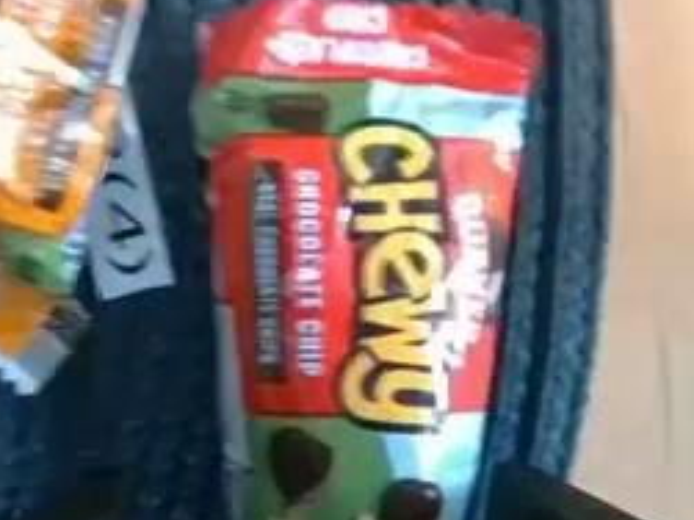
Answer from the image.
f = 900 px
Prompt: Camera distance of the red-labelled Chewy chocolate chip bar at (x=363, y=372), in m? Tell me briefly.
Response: The camera is separated from the red-labelled Chewy chocolate chip bar at (x=363, y=372) by 0.093 m.

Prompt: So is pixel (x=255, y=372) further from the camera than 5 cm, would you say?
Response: Yes.

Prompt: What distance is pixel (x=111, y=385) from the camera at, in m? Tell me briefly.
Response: The camera is separated from pixel (x=111, y=385) by 0.110 m.

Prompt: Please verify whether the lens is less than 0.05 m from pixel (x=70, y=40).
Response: No.

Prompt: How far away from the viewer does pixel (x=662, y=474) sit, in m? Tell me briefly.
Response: In camera coordinates, pixel (x=662, y=474) has a depth of 0.137 m.

